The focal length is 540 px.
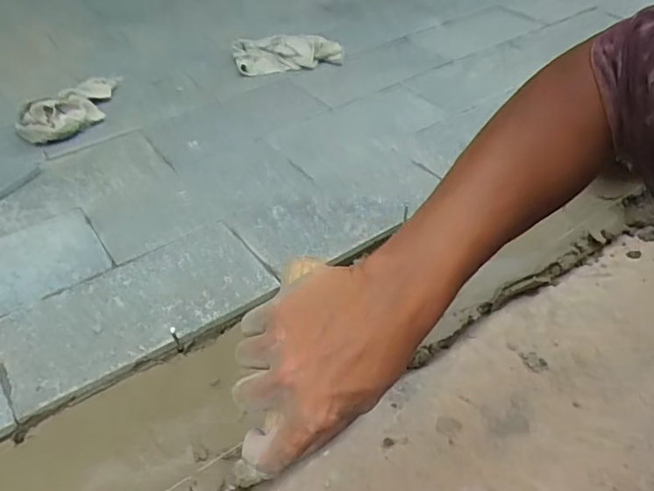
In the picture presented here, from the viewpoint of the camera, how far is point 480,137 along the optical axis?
0.37 metres

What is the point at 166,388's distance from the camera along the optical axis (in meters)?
0.56

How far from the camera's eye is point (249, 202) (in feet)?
2.48

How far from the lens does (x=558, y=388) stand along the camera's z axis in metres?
0.59

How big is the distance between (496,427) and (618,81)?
37.7cm

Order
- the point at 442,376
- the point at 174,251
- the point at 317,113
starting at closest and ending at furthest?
the point at 442,376 → the point at 174,251 → the point at 317,113

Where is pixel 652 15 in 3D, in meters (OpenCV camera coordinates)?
(0.191, -0.135, 0.316)

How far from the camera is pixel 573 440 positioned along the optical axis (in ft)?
1.81

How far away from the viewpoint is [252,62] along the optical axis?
3.471 feet

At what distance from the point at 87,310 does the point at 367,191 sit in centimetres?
40.2

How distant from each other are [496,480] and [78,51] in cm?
112.3

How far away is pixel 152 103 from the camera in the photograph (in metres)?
0.94

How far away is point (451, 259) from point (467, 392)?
0.31m

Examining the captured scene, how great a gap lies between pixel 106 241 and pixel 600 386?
0.62m

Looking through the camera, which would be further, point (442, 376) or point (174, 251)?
point (174, 251)

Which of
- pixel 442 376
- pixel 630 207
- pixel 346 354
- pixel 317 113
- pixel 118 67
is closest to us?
pixel 346 354

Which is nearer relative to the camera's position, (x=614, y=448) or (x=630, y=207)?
(x=614, y=448)

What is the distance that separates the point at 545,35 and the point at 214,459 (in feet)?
3.22

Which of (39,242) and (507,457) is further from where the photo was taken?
(39,242)

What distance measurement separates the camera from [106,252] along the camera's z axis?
0.69 meters

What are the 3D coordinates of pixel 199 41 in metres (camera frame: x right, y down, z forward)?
(-0.259, -0.414, 1.091)

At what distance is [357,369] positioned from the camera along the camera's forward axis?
313 mm

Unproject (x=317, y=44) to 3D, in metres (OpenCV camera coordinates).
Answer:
(-0.017, -0.382, 1.020)
